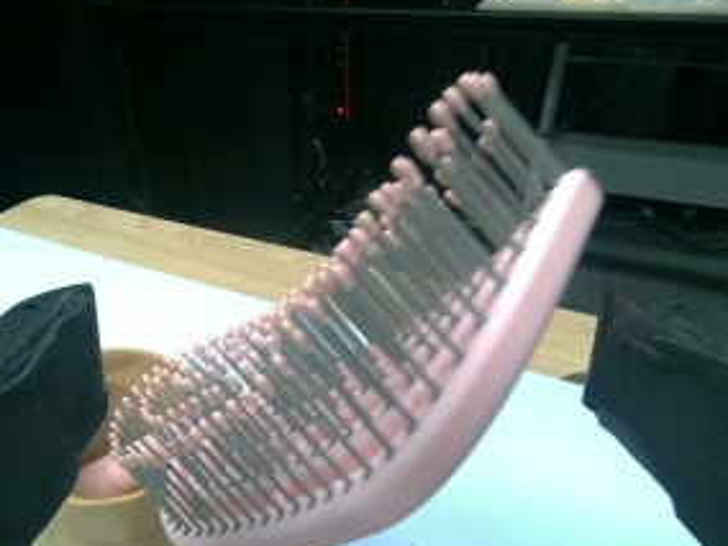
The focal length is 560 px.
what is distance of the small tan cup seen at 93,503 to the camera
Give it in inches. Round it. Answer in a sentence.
Seen from the camera, the small tan cup seen at 93,503 lies at a depth of 6 in.
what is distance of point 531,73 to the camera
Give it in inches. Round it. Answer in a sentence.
Seen from the camera, point 531,73 lies at a depth of 56 in.
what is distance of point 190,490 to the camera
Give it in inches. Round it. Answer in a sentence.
Seen from the camera, point 190,490 lies at a depth of 4 in.
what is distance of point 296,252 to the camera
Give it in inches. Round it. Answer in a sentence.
Seen from the camera, point 296,252 lies at a depth of 18 in.
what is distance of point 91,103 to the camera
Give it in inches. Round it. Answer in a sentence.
Seen from the camera, point 91,103 lies at a depth of 47 in.
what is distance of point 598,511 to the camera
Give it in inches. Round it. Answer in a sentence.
Seen from the camera, point 598,511 lies at a depth of 10 in.
